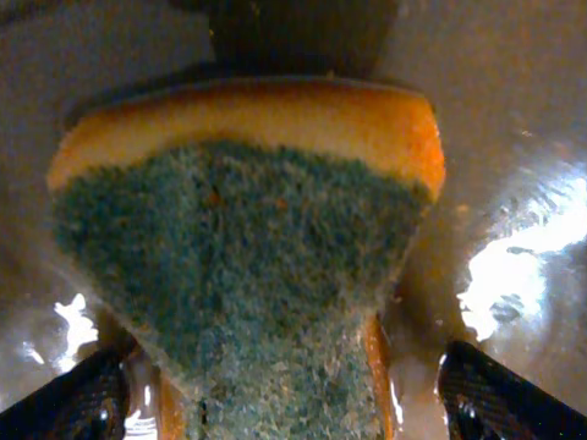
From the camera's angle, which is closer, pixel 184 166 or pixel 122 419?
pixel 184 166

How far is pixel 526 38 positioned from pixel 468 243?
4.0cm

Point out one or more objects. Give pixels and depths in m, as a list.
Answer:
- green-and-orange sponge [251, 245]: 0.066 m

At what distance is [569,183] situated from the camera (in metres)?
0.080

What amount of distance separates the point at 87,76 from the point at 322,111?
0.041 metres

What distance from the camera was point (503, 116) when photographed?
2.90 inches

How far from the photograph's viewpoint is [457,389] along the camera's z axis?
0.086 metres

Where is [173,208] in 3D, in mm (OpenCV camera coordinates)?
(-19, -2, 64)

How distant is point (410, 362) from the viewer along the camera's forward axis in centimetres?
10.0

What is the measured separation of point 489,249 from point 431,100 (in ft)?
0.120

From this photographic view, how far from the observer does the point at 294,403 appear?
7.9 centimetres

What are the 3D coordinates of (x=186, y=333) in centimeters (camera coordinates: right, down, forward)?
(-2.0, 2.1, 7.3)

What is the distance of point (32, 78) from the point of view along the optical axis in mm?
67

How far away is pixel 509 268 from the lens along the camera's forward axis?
8.9 cm

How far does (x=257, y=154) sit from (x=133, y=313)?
0.124ft

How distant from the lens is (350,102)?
64mm

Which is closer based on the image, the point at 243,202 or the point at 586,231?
the point at 243,202

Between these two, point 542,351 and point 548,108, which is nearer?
point 548,108
